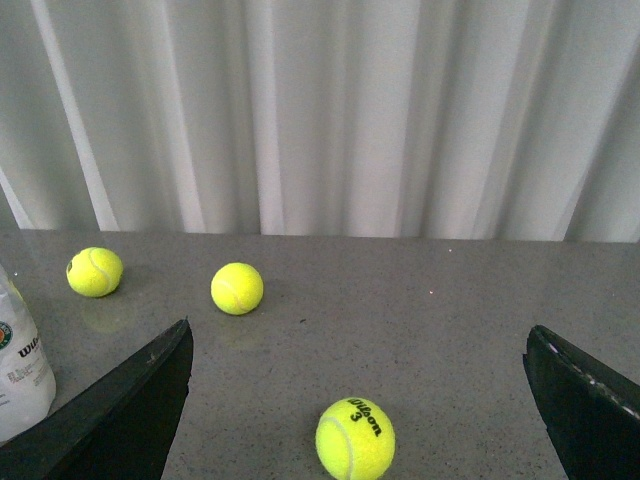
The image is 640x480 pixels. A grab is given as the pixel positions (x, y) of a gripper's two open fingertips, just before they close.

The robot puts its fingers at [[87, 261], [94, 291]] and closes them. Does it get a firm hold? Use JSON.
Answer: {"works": true}

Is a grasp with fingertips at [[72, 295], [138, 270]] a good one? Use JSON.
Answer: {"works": false, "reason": "slips"}

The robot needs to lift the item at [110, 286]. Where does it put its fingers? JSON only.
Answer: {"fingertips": [[62, 285], [124, 259]]}

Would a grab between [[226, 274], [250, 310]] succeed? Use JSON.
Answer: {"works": true}

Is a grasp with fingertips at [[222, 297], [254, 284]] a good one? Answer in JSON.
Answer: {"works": false, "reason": "too_narrow"}

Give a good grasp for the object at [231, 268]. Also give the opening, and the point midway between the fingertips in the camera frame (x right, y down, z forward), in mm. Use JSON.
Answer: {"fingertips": [[209, 301], [265, 281]], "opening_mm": 79, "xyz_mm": [-106, 60, 518]}

